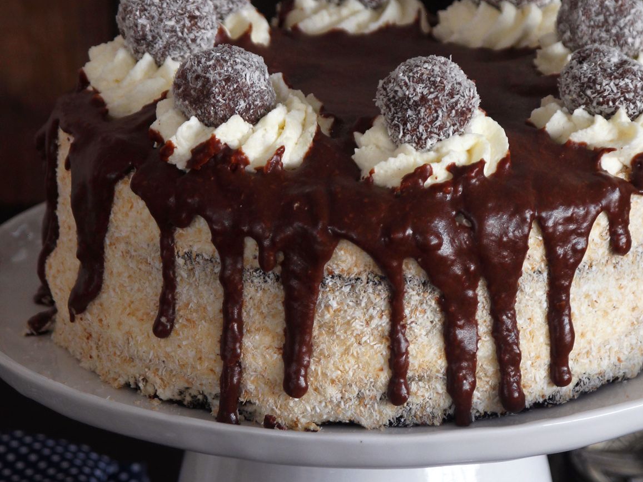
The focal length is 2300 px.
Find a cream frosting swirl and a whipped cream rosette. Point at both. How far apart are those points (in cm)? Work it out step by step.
Cream frosting swirl: at (245, 135), depth ≈ 74.3 cm
Whipped cream rosette: at (428, 126), depth ≈ 72.5 cm
Difference in the image plane ≈ 5.9 cm
Depth difference = 74.3 - 72.5 = 1.8 cm
Distance = √(difference in the image plane² + depth difference²) = √(5.9² + 1.8²) = 6.2 cm
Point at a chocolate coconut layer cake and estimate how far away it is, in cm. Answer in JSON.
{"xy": [375, 194], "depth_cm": 72.4}
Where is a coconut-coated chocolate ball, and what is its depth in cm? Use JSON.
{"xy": [224, 86], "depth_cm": 74.0}
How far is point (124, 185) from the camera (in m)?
0.758
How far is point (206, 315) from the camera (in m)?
0.746
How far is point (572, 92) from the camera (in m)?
0.769
